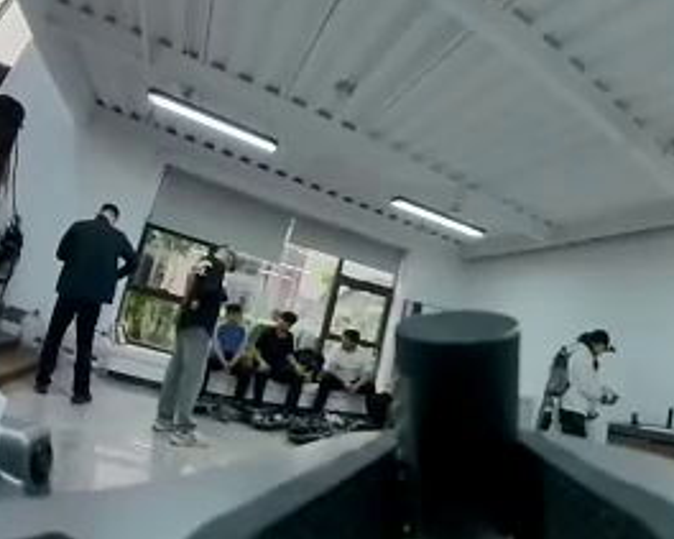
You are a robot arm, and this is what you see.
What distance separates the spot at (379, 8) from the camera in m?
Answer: 1.97 metres
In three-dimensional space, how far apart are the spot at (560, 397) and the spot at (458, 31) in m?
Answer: 2.85 metres
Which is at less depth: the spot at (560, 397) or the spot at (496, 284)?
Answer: the spot at (560, 397)
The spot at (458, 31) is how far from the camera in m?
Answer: 1.92 metres
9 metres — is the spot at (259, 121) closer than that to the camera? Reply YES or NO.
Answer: YES
